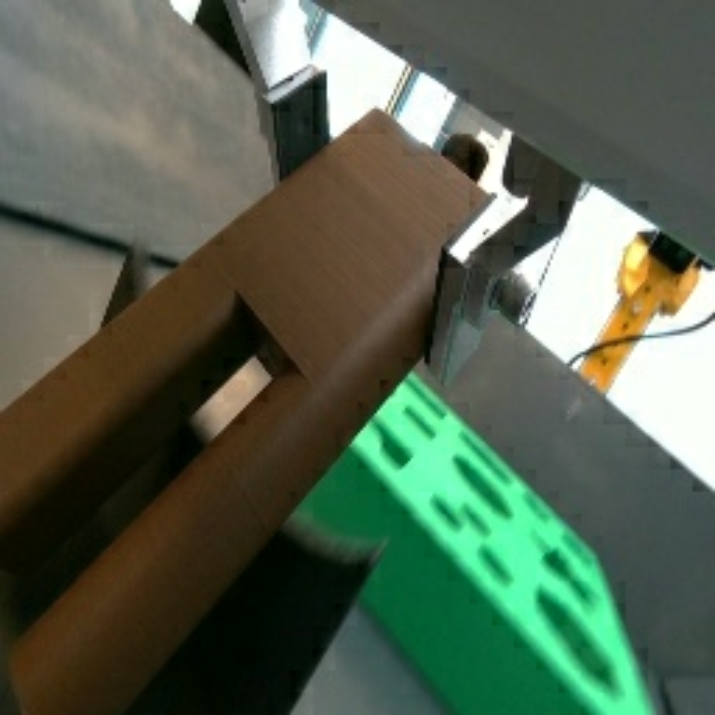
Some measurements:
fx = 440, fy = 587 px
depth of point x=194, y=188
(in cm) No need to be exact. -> 42 centimeters
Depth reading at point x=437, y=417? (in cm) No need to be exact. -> 38 centimeters
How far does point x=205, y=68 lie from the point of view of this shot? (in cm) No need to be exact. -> 46 centimeters
